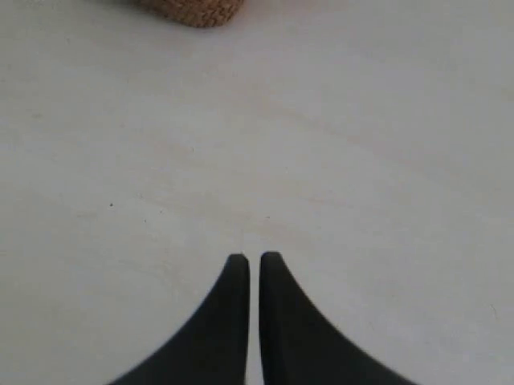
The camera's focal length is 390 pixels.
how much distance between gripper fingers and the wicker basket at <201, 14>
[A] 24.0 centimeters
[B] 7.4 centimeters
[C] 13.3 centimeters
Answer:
A
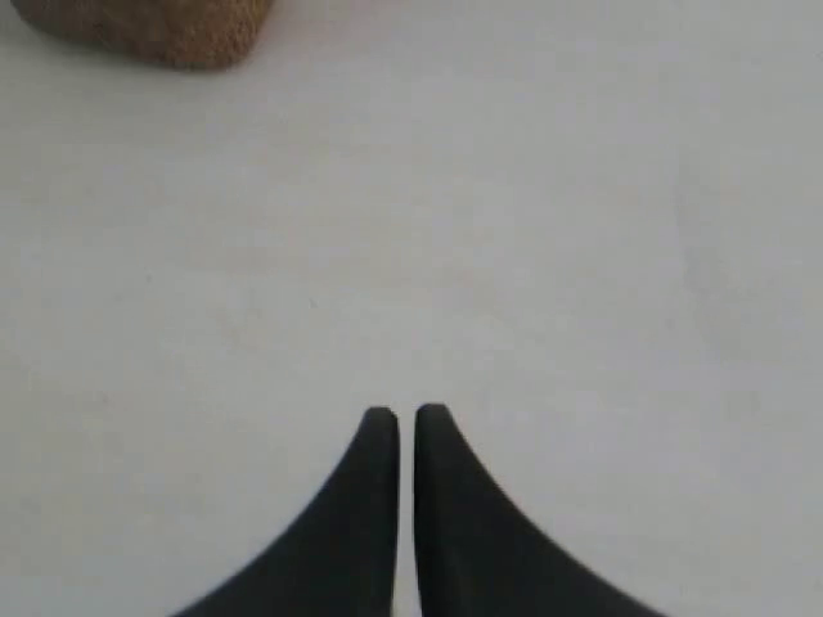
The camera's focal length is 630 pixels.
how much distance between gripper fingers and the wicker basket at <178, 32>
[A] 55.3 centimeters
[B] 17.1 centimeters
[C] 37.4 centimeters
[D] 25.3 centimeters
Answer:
C
